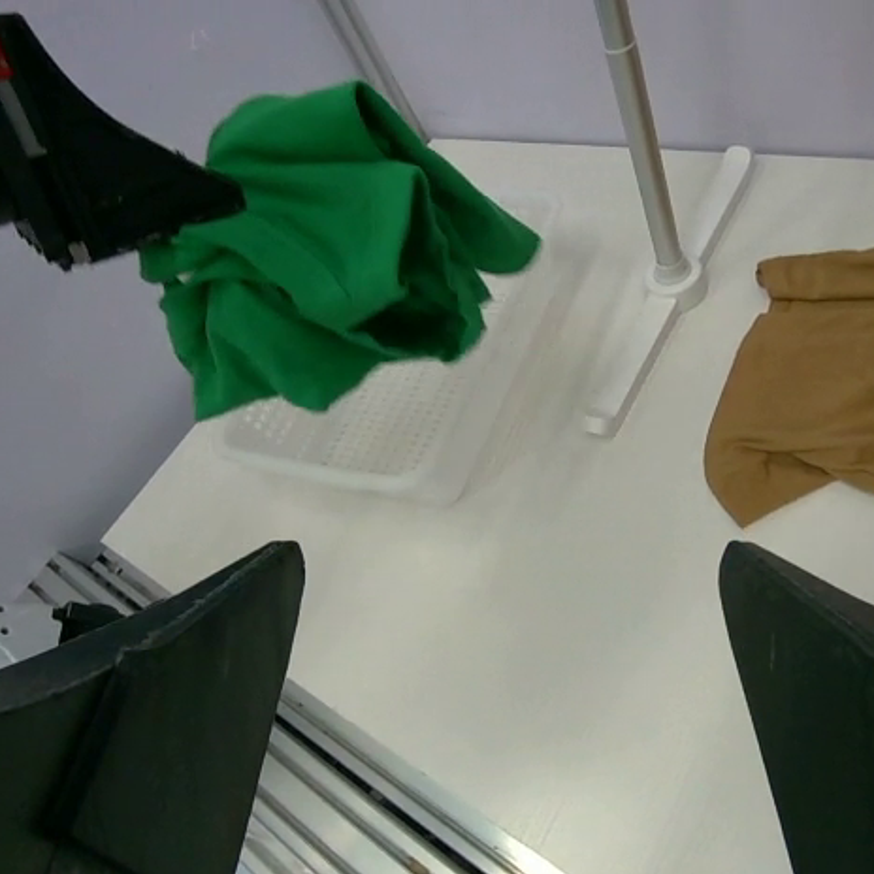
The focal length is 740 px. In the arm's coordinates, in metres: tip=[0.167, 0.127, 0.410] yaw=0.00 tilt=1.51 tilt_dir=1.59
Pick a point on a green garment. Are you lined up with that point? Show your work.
Green garment: pixel (362, 240)
Spot straight below the gripper: (751, 852)
Error right in the picture ≈ -0.109 m
Error up in the picture ≈ 0.241 m
Picture right, in the arm's axes = (cos(yaw), sin(yaw)) = (cos(0.00), sin(0.00)) = (1.000, 0.000)
Picture up, in the arm's axes = (-sin(yaw), cos(yaw)) = (0.000, 1.000)
Move = error right × picture right + error up × picture up = -0.109 × (1.000, 0.000) + 0.241 × (0.000, 1.000) = (-0.109, 0.241) m
Goal = tip + move = (0.167, 0.127) + (-0.109, 0.241) = (0.058, 0.368) m
Length of the move = √((-0.109)² + 0.241²) = 0.265 m
Lined up (within 0.02 m)? 0.265 ≥ 0.02, so no
